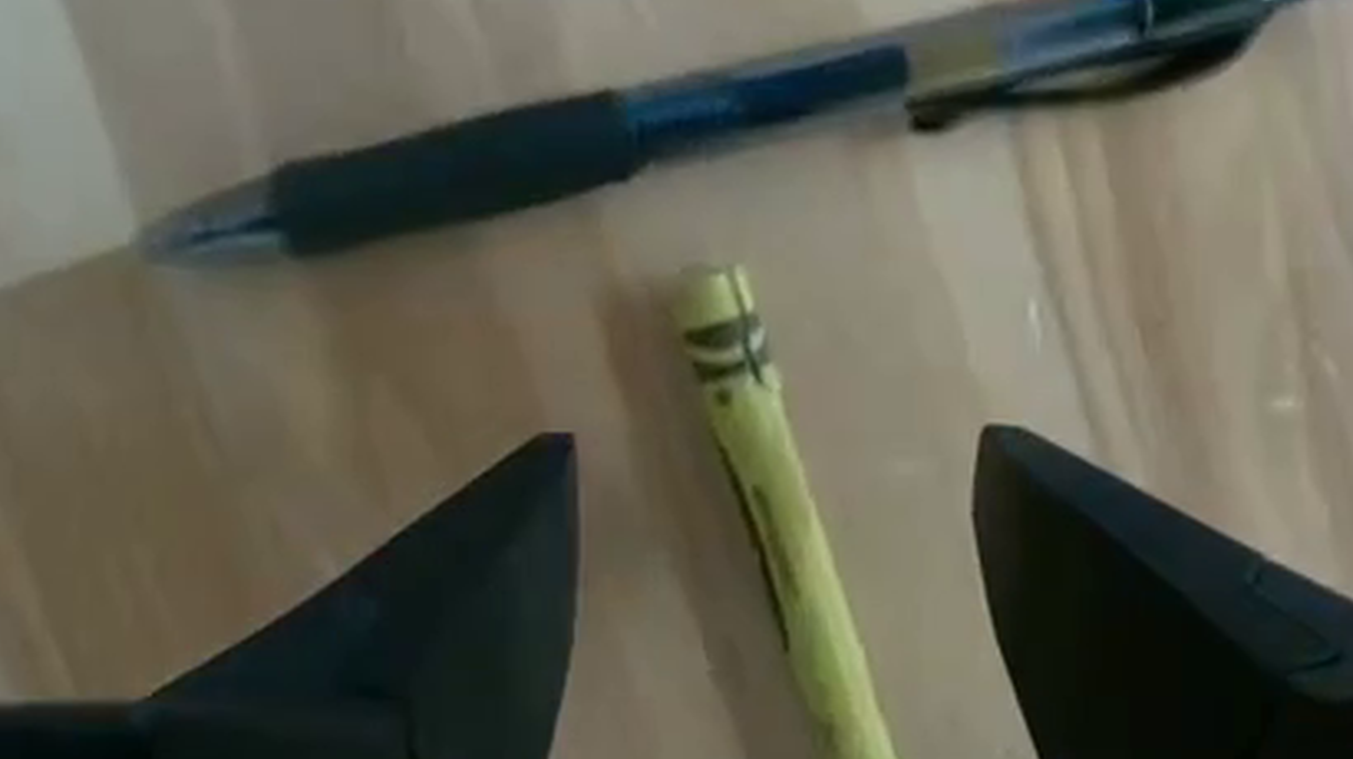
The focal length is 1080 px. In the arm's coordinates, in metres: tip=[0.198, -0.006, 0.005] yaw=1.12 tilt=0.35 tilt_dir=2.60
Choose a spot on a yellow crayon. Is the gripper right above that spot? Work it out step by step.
Yellow crayon: at (793, 582)
Going straight down, the gripper lands at: (763, 449)
Error right in the image ≈ 0.004 m
Error up in the image ≈ -0.016 m
Image right, in the arm's axes = (cos(yaw), sin(yaw)) = (cos(1.12), sin(1.12)) = (0.436, 0.900)
Image up, in the arm's axes = (-sin(yaw), cos(yaw)) = (-0.900, 0.436)
Move = error right × image right + error up × image up = 0.004 × (0.436, 0.900) + (-0.016) × (-0.900, 0.436) = (0.016, -0.003) m
New position = tip + move = (0.198, -0.006) + (0.016, -0.003) = (0.214, -0.009) m
Length of the move = √(0.016² + (-0.003)²) = 0.016 m
Lined up (within 0.02 m)? 0.016 < 0.02, so yes
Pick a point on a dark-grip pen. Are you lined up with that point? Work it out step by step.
Dark-grip pen: at (721, 113)
Going straight down, the gripper lands at: (763, 449)
Error right in the image ≈ -0.005 m
Error up in the image ≈ 0.039 m
Image right, in the arm's axes = (cos(yaw), sin(yaw)) = (cos(1.12), sin(1.12)) = (0.436, 0.900)
Image up, in the arm's axes = (-sin(yaw), cos(yaw)) = (-0.900, 0.436)
Move = error right × image right + error up × image up = -0.005 × (0.436, 0.900) + 0.039 × (-0.900, 0.436) = (-0.037, 0.013) m
New position = tip + move = (0.198, -0.006) + (-0.037, 0.013) = (0.161, 0.007) m
Length of the move = √((-0.037)² + 0.013²) = 0.039 m
Lined up (within 0.02 m)? 0.039 ≥ 0.02, so no
